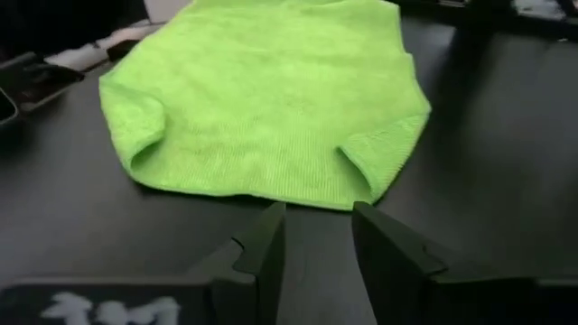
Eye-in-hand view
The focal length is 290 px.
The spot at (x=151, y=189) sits 19.4 cm from the camera.
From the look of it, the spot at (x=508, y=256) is 16.7 cm from the camera.
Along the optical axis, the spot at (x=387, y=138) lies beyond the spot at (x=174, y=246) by 4.7 cm.
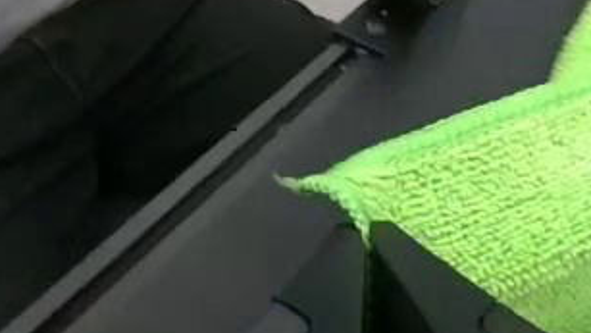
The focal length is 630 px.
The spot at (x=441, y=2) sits 22.1 cm from the camera.
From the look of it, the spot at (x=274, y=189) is 17.3 cm from the camera.
